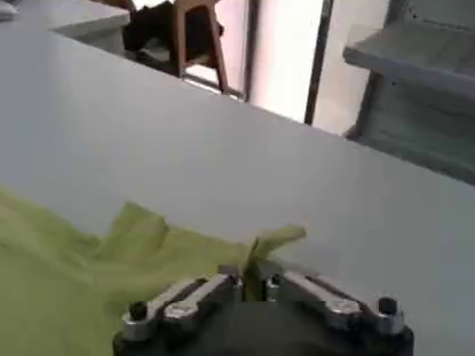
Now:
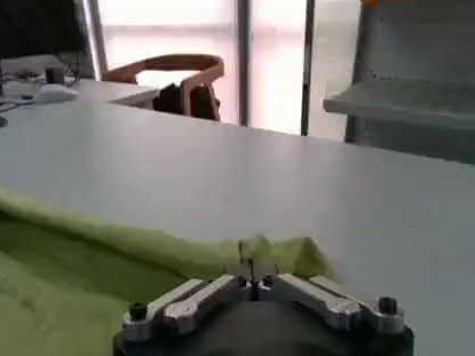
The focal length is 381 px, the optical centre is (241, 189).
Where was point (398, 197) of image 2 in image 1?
[437, 300]
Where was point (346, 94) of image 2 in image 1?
[373, 41]
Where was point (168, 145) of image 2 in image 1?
[93, 122]
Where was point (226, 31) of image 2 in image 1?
out of view
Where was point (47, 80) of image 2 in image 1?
out of view
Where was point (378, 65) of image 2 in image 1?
[419, 4]
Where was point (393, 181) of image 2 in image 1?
[429, 251]
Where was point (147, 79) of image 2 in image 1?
out of view
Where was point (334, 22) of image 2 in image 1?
out of view
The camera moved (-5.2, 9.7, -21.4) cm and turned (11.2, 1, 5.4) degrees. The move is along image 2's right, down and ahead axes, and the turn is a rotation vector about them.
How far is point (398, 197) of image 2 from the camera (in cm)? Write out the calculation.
In image 1: (437, 300)
Lens distortion: small
Without the rotation = (437, 300) rotated by (-11.2, -1, -5.4) degrees = (457, 364)
Parallax in y = 364 − 197 = 167 px
Pixels from centre = 364 − 189 = 175 px
Depth = (focal length × move down − pixels from centre × move ahead) / parallax = (381 × 9.7 − 175 × (-21.4)) / 167 = (3695.7 − (-3745)) / 167 = 7440.7 / 167 = 44.6 cm
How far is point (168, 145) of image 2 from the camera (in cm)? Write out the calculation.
In image 1: (93, 122)
Lens distortion: small
Without the rotation = (93, 122) rotated by (-11.2, -1, -5.4) degrees = (85, 211)
Parallax in x = 85 − 168 = -83 px
Pixels from centre = 85 − 241 = -156 px
Depth = (focal length × move right − pixels from centre × move ahead) / parallax = (381 × (-5.2) − (-156) × (-21.4)) / (-83) = (-1981.2 − 3338.4) / (-83) = -5319.6 / (-83) = 64.1 cm
